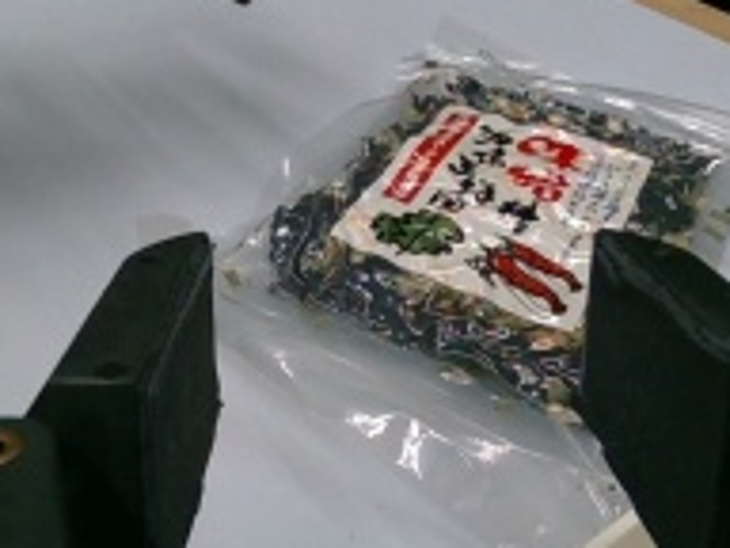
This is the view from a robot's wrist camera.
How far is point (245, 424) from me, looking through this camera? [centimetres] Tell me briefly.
The z-distance from the camera to point (245, 424) is 28.0 cm.
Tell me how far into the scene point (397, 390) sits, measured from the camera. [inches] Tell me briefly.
Point (397, 390) has a depth from the camera of 11.5 in.
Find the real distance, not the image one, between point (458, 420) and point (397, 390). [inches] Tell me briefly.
From point (458, 420) to point (397, 390) it is 0.9 in.
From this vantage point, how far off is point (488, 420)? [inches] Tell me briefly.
In this image, the depth of point (488, 420) is roughly 11.0 in.
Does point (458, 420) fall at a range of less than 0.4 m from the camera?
Yep
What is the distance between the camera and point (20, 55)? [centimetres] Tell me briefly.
Point (20, 55) sits 45.6 cm from the camera.
